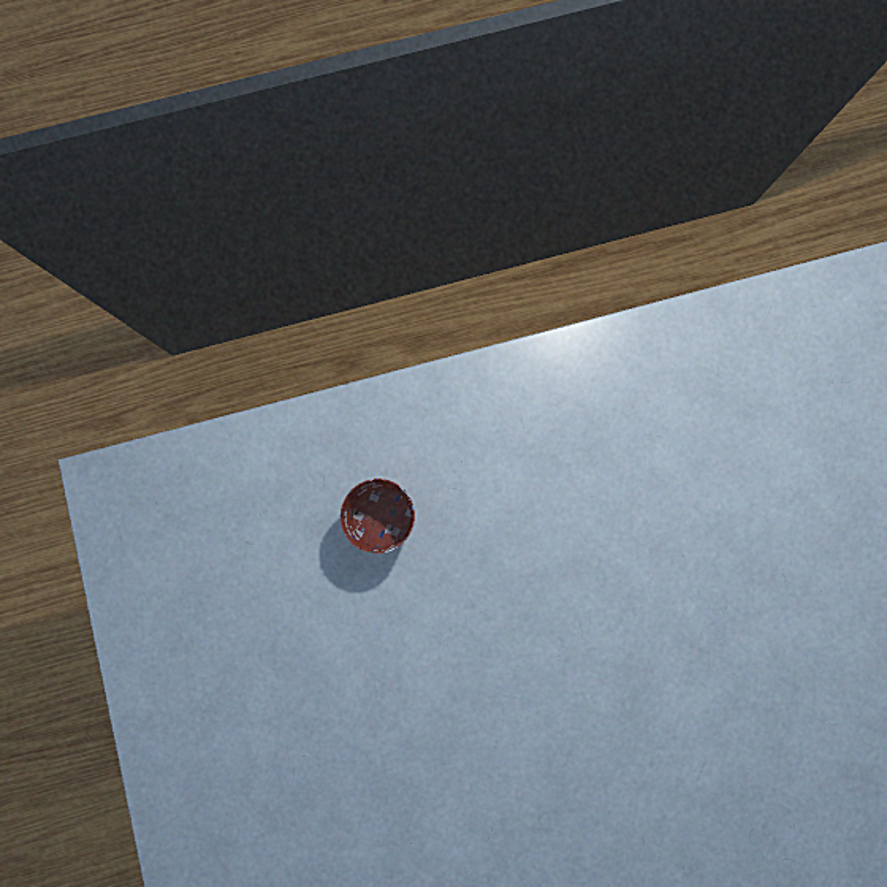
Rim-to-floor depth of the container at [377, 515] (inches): 2.5
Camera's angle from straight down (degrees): 7
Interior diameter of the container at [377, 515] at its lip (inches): 3.5
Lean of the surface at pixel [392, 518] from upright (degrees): 90
